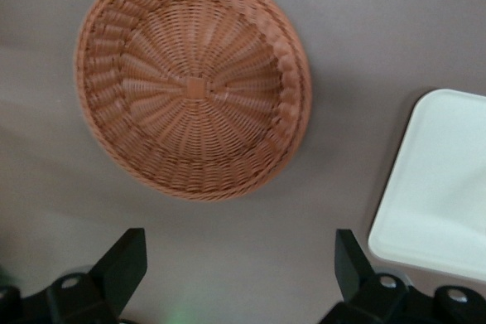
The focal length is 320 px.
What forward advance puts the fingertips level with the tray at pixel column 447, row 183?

10.6 inches.

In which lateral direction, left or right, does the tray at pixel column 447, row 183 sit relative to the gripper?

Right.

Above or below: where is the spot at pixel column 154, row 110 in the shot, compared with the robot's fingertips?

Above.

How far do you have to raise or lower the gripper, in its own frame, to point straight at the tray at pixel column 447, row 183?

2.7 inches down.

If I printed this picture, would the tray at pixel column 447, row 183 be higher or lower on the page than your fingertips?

Higher.

